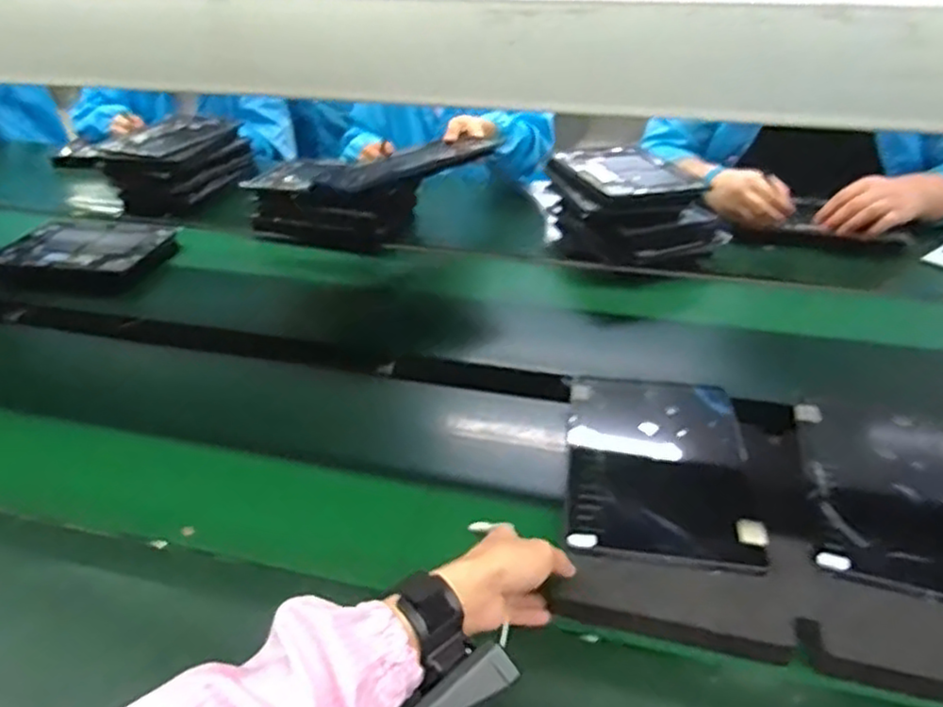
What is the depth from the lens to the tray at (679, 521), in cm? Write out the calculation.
Opposite edges: (679, 383), (679, 643)
True span parallel to the image plane ≈ 24.1 cm
Apparent span = 643 - 383 = 260 px
Focal length ≈ 690 px
Depth = focal length × true span / apparent span = 690 × 24.1 / 260 = 64.0 cm
